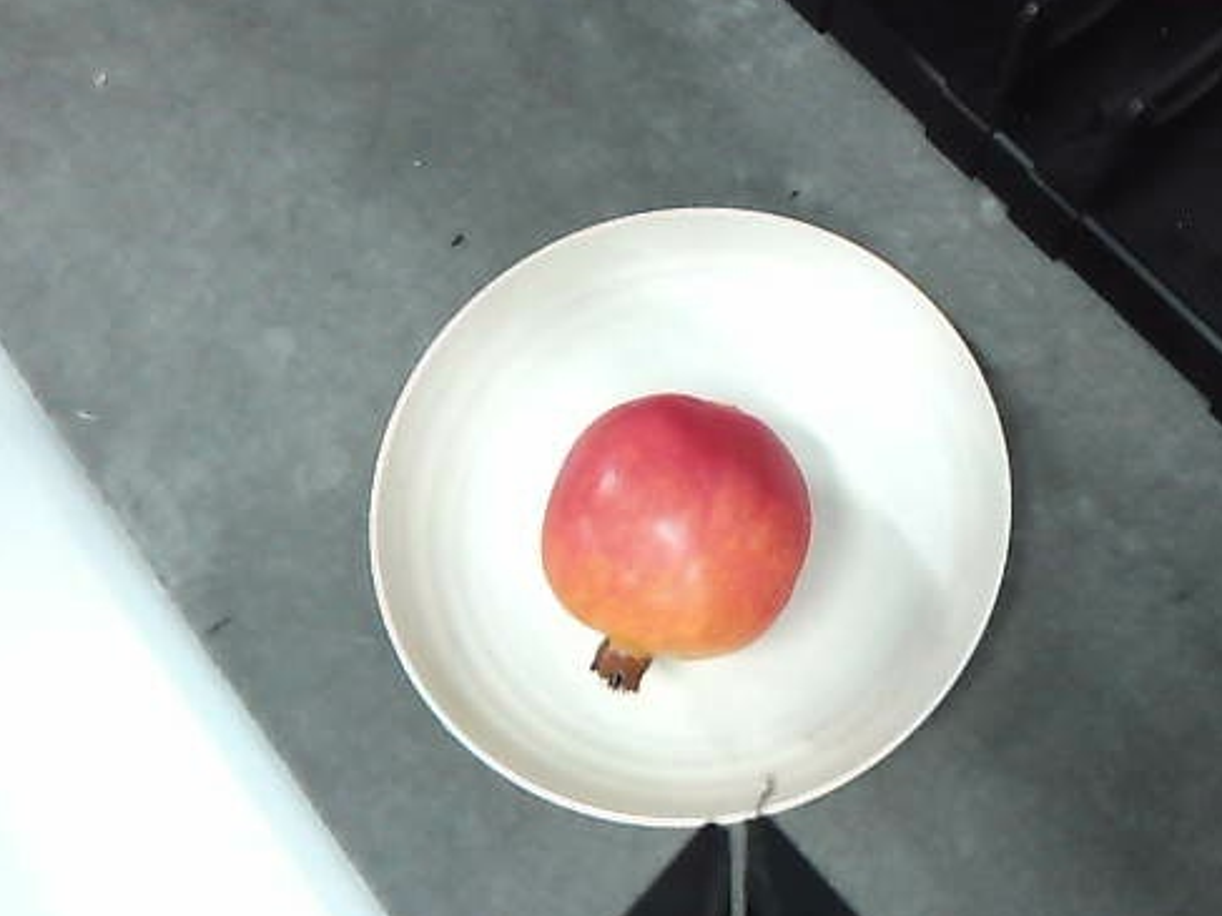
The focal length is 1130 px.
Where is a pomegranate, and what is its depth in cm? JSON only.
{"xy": [676, 513], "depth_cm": 30.1}
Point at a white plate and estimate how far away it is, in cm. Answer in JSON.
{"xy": [754, 312], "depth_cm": 38.9}
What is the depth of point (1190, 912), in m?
0.337
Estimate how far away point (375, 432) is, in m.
0.399
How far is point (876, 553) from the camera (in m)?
0.371
